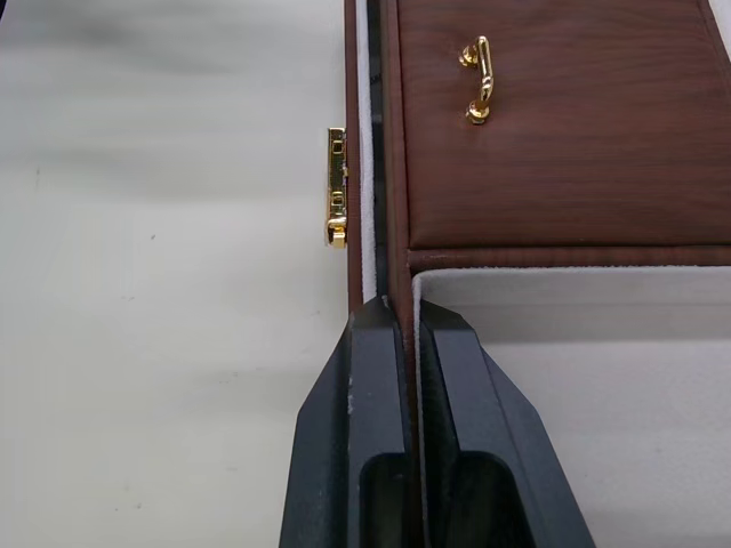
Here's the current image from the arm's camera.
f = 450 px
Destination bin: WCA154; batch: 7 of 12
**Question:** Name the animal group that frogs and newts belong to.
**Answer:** Amphibians

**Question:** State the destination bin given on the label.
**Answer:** WCA154

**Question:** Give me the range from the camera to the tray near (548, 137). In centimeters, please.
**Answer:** 10 cm.

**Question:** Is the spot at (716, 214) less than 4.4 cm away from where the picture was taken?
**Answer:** No.

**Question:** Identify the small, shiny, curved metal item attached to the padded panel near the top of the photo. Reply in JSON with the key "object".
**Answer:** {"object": "handle"}

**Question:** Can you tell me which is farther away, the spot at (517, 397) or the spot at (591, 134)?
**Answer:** The spot at (591, 134).

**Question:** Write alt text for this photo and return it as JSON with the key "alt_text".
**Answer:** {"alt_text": "Dark gripper jaws at the edge of an open brown wood-grain box with a pale lining and gold-coloured fittings, on a whitish surface."}

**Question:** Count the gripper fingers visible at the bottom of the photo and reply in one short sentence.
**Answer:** There are two gripper fingers.

